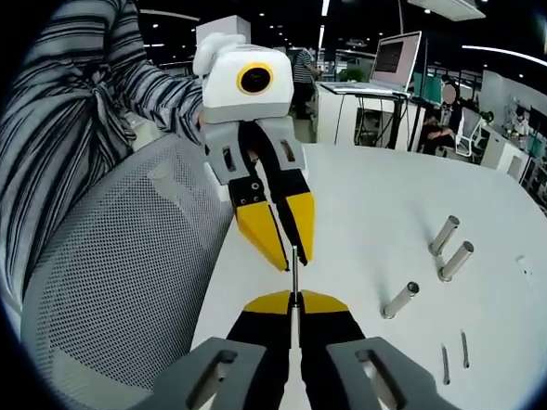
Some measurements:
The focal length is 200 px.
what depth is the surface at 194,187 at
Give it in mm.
Roughly 285 mm.

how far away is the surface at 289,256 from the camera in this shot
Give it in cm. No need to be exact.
Roughly 25 cm.

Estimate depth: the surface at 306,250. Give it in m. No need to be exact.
Roughly 0.12 m.

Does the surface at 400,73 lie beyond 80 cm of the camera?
Nope.

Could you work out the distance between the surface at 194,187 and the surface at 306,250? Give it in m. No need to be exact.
Roughly 0.22 m.

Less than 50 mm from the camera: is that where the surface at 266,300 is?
Nope.

